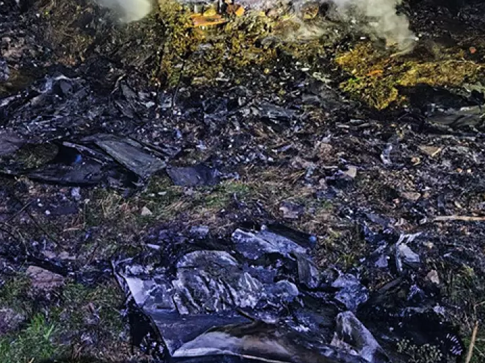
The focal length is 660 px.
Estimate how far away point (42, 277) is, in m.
3.477
